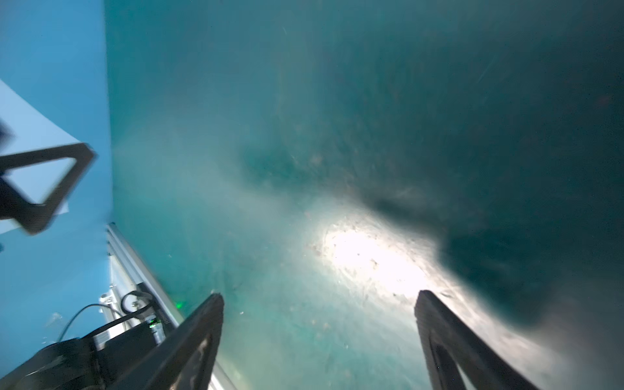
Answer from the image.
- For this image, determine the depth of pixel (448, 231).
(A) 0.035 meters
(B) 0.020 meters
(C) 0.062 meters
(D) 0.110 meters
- D
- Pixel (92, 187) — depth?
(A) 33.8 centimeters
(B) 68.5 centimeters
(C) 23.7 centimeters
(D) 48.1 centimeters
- D
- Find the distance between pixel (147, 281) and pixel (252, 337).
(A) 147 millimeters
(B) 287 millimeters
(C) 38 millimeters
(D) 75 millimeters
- B
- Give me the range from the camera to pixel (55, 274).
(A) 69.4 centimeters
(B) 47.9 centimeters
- B
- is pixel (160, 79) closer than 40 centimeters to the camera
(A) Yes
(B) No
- A
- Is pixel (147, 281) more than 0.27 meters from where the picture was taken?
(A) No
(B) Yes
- B
